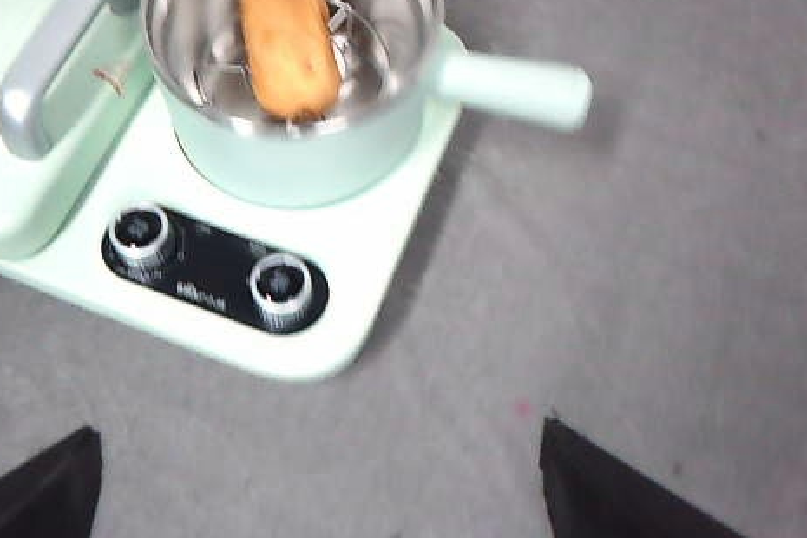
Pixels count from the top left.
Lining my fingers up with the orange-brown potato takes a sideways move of 0.014 m to the left.
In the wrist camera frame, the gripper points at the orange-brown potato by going up.
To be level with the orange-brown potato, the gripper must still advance 0.309 m.
